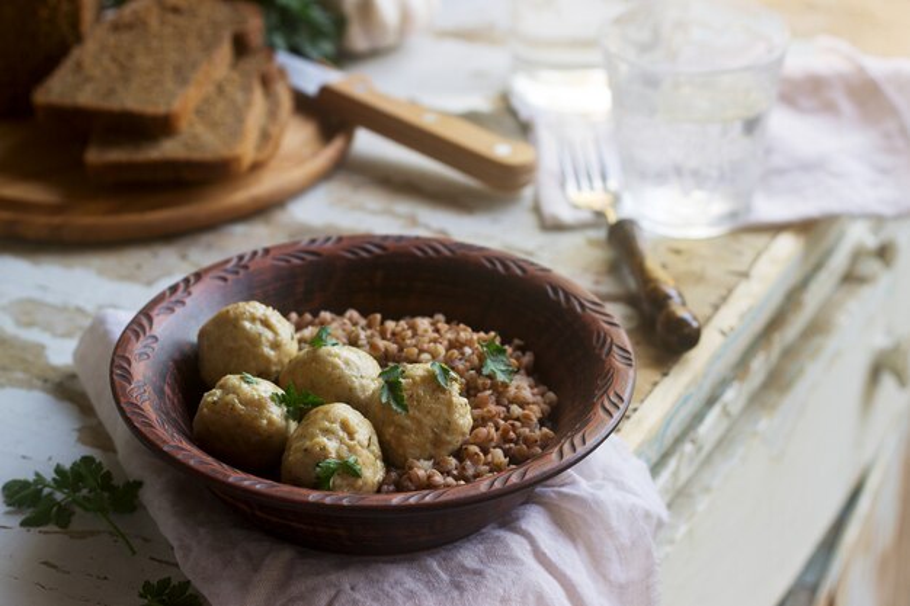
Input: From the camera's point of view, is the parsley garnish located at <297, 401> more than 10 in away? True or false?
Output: True.
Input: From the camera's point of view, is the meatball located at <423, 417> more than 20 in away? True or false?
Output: True.
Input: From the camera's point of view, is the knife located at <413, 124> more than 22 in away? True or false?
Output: True.
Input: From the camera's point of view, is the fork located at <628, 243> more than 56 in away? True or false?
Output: False.
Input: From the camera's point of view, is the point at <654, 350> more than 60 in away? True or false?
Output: False.
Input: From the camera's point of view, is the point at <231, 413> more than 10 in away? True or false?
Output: True.
